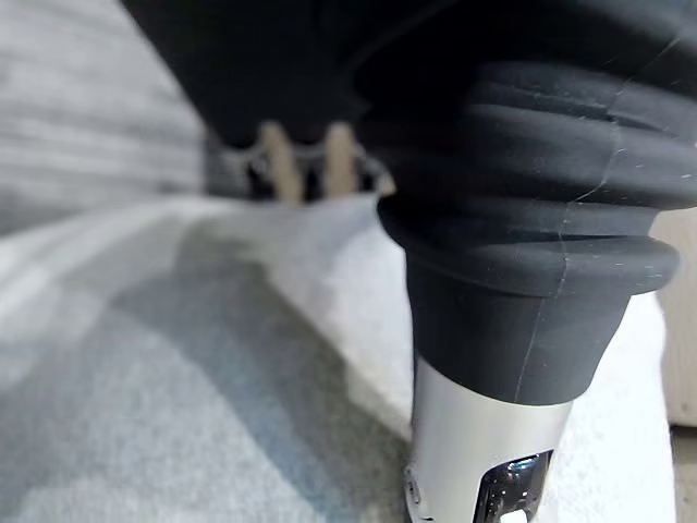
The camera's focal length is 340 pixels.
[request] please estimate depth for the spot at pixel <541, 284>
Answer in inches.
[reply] 2.4 inches
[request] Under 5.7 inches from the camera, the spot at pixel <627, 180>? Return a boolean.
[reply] True
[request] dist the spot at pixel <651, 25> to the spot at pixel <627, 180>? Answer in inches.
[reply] 1.0 inches
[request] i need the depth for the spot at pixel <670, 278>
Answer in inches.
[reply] 2.5 inches
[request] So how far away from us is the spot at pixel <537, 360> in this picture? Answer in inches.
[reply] 2.6 inches
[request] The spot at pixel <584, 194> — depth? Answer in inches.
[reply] 2.6 inches
